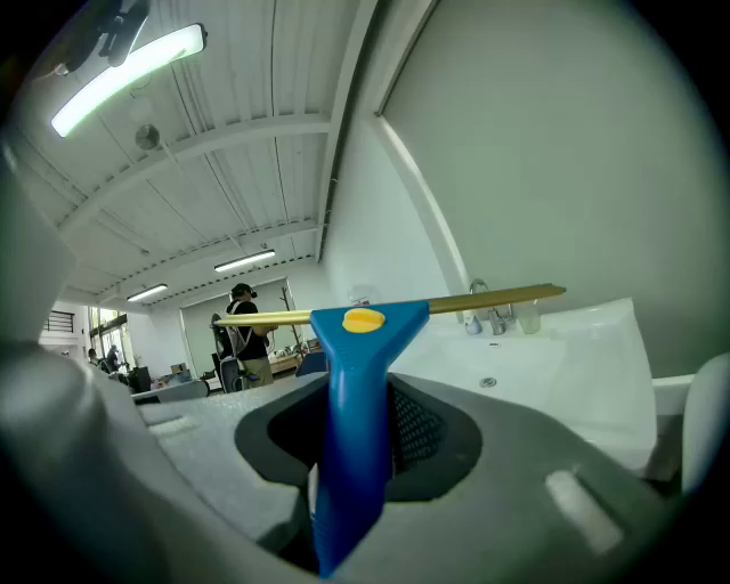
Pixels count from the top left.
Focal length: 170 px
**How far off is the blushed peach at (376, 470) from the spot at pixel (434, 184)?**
The camera can't see the blushed peach from here.

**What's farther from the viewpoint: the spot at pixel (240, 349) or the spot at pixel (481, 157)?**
The spot at pixel (240, 349)

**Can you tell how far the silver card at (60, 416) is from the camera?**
I can't find the silver card in this picture.

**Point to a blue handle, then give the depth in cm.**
(348, 435), 6.4 centimetres

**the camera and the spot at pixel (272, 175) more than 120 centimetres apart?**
Yes

